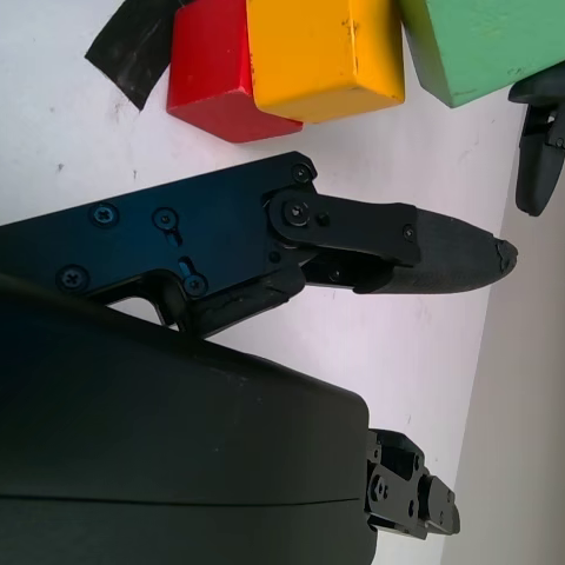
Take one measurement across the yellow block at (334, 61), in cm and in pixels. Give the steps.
True size ≈ 6.4 cm
Endpoints: (252, 61), (401, 61)
Size in pixels = 401 − 252 = 149 px
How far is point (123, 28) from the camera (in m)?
0.196
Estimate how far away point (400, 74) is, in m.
0.202
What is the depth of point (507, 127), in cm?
82.8
